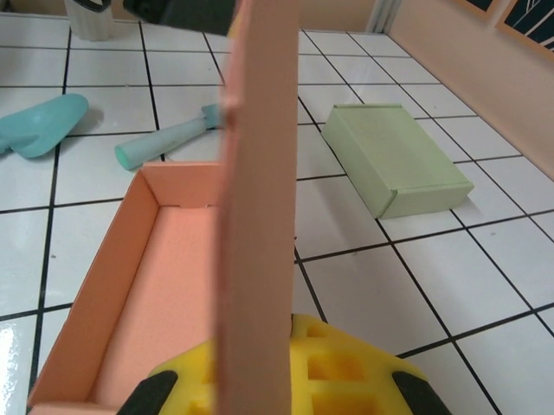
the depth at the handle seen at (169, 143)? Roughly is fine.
approximately 0.36 m
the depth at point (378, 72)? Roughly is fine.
approximately 0.60 m
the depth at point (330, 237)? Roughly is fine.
approximately 0.33 m
